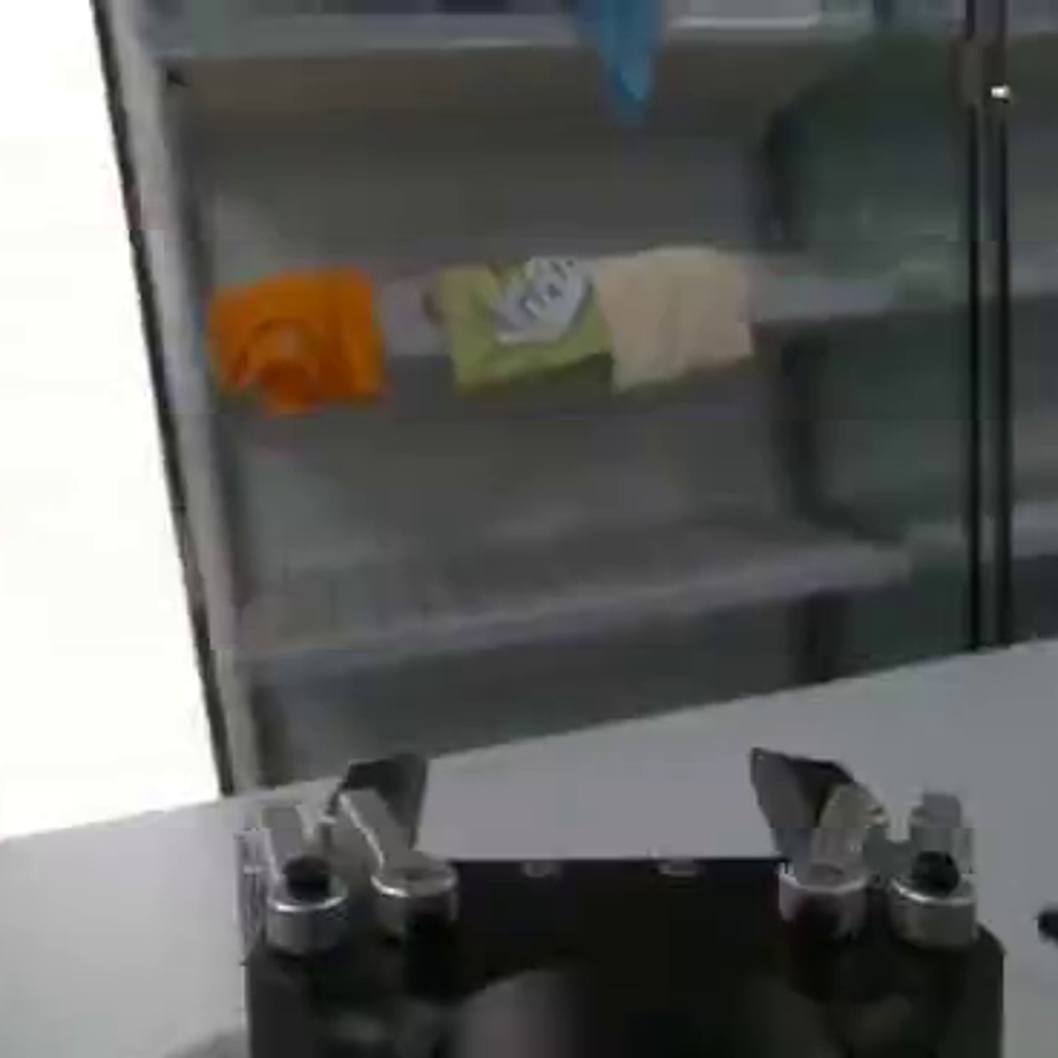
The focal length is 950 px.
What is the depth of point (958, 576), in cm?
124.8
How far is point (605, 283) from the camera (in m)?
1.144
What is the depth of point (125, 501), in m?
1.599
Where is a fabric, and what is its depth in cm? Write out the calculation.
Position in the image: (291, 329)
Edge pixels: (215, 357), (376, 330)
Apparent size = sqrt((376 - 215)^2 + (357 - 330)^2) = 163 px
Real size ≈ 18.1 cm
Depth = focal length * real size / apparent size = 950 * 18.1 / 163 = 105.5 cm
